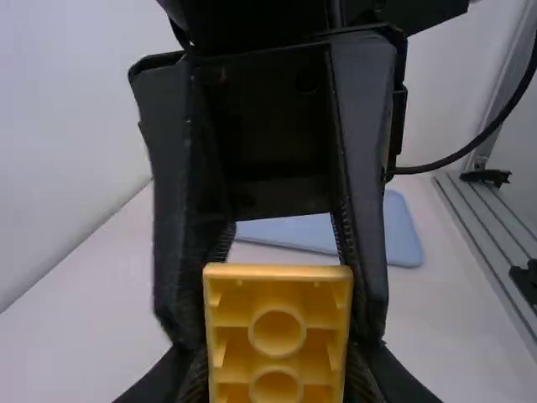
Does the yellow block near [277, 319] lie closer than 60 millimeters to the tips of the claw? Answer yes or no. yes
